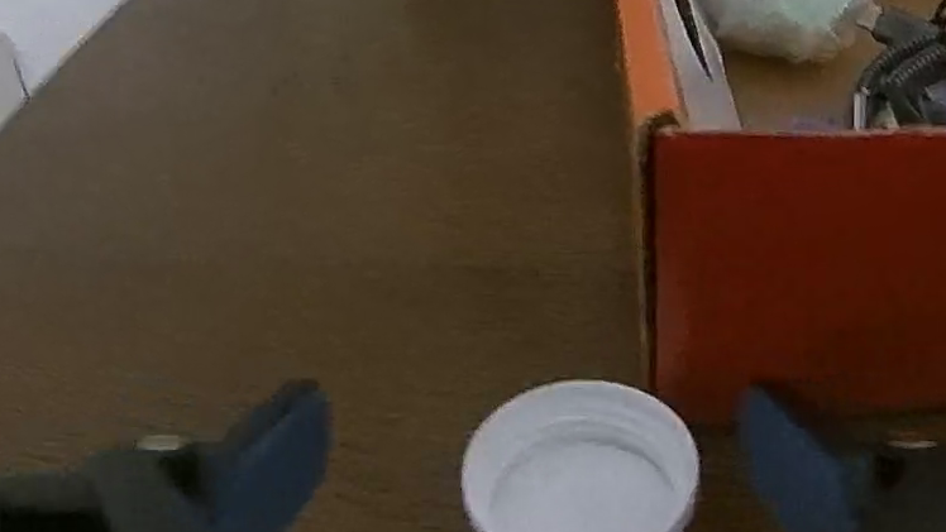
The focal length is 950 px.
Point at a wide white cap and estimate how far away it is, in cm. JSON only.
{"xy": [581, 478], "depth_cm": 15.8}
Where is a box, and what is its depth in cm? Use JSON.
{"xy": [869, 273], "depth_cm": 15.2}
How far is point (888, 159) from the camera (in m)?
0.14
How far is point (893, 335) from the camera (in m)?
0.16
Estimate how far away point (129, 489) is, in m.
0.09
